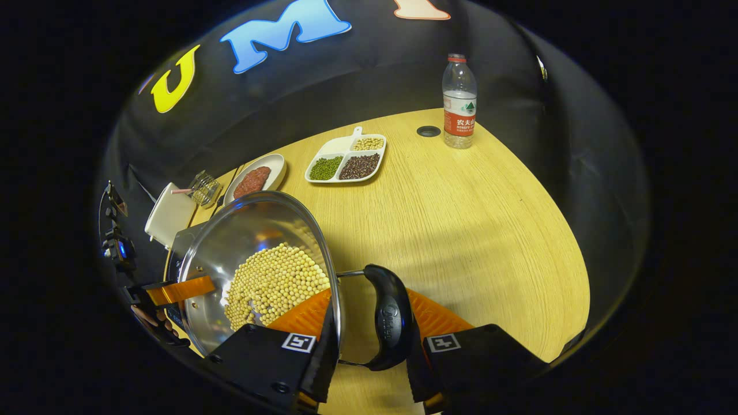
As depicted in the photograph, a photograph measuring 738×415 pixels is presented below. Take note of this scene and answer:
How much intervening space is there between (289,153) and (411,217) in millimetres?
427

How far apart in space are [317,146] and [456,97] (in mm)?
370

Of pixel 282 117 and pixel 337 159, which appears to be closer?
pixel 337 159

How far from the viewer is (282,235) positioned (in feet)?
0.676

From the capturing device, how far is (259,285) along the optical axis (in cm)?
18.9

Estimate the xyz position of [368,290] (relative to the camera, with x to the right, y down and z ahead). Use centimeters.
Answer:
(-0.2, 10.5, 20.0)

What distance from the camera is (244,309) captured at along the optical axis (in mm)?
168

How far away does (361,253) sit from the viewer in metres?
0.238

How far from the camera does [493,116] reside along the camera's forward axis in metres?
0.419

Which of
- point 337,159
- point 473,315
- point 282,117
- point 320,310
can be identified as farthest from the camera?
point 282,117

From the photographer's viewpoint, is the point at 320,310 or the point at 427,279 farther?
the point at 427,279

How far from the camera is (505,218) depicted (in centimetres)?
20.7

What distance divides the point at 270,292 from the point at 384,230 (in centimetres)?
17.7

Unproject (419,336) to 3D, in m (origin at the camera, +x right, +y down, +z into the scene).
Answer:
(0.025, 0.071, 0.070)

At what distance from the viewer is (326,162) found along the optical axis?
1.236ft

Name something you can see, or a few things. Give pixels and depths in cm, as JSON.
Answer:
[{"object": "bench", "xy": [473, 219], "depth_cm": 22.3}]

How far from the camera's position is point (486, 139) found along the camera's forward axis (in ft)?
1.018

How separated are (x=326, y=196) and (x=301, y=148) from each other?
0.851ft
